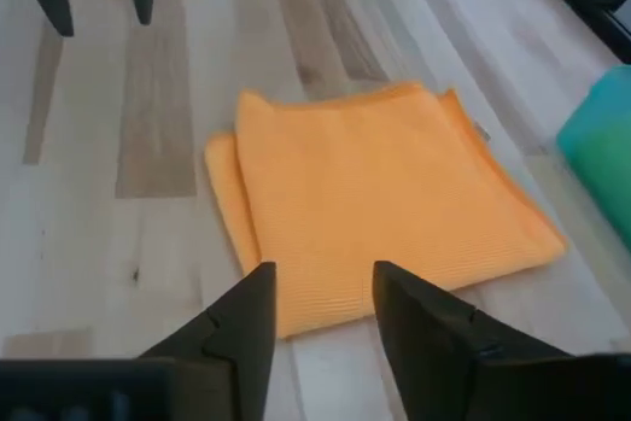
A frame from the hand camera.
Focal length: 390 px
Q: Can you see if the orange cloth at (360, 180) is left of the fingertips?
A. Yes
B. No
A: B. No
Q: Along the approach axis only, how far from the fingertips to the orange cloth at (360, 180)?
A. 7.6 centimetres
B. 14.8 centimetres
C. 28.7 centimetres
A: B. 14.8 centimetres
